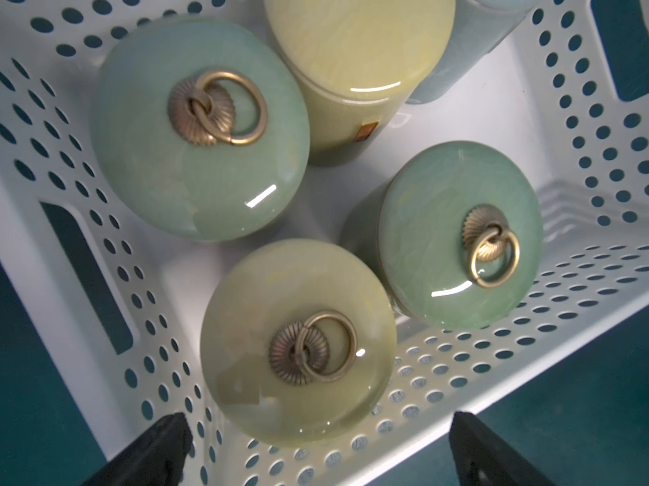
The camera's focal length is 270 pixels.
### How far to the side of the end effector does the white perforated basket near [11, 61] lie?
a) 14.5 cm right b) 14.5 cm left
b) 14.5 cm left

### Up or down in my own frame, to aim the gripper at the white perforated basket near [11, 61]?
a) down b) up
b) up

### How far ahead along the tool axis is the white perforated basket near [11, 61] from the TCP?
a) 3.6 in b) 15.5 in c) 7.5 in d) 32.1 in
a) 3.6 in

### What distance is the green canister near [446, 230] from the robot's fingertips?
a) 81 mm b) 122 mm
a) 81 mm

